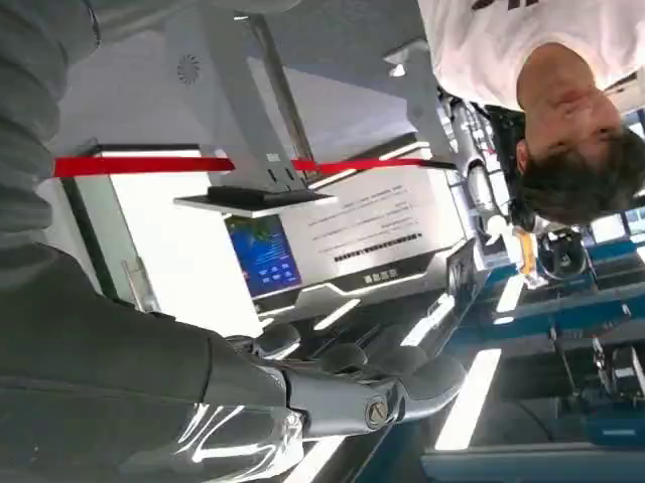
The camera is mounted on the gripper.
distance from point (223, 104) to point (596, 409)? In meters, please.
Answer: Roughly 1.971 meters.
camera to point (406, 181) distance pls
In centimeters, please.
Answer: Somewhere near 784.1 centimeters.
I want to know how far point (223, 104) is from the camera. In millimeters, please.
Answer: Approximately 1386 millimeters.
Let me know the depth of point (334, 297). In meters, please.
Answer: The camera is 8.227 meters from point (334, 297).
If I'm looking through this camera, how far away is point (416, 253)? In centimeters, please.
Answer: Approximately 792.1 centimeters.
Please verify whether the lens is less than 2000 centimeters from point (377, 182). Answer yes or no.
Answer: yes
